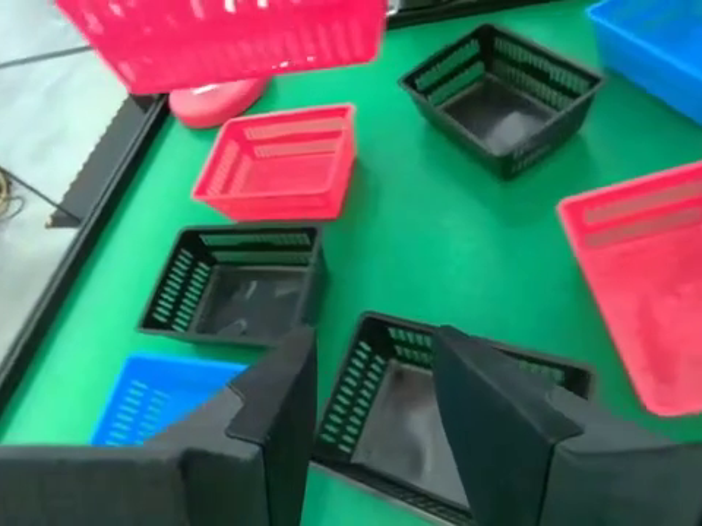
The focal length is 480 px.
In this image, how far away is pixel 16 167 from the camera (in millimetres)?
2493

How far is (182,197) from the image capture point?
564 millimetres

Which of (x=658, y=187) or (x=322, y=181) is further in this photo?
(x=322, y=181)

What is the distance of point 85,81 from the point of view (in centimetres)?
276.9

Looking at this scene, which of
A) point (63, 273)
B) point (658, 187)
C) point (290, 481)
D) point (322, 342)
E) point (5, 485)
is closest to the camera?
point (5, 485)

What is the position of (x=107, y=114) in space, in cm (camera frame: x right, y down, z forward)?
(-129.5, -78.9, 246.7)

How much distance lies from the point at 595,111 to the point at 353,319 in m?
0.29

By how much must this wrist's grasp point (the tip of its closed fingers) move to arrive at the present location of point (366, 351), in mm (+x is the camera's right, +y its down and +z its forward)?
(4, 43, 230)

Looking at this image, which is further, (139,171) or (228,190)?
(139,171)

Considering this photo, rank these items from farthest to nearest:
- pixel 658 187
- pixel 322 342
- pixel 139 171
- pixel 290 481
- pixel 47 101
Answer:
1. pixel 47 101
2. pixel 139 171
3. pixel 322 342
4. pixel 658 187
5. pixel 290 481

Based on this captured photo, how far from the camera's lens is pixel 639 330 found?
0.32m

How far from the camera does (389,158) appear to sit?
48.9cm

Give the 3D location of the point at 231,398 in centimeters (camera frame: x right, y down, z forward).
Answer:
(-1.8, 2.0, 6.9)

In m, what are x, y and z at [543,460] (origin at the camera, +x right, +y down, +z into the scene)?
(0.025, 0.026, 0.062)

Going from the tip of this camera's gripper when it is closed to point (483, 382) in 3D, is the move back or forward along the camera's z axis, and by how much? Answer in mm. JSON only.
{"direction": "back", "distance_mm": 31}

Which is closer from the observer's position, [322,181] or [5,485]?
[5,485]

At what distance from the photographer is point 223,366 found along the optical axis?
0.34 m

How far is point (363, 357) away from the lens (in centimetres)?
33.9

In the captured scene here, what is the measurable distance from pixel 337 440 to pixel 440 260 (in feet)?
0.56

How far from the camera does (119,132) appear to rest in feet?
7.56

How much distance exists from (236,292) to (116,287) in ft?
0.55

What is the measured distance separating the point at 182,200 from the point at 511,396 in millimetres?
550

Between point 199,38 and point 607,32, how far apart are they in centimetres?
37.4

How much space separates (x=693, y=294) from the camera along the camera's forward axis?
1.065 feet

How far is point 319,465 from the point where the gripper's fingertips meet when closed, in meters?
0.22

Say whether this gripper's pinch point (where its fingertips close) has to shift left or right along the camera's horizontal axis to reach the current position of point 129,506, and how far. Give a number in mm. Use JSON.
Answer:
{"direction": "left", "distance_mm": 23}

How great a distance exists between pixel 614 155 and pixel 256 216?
0.32 meters
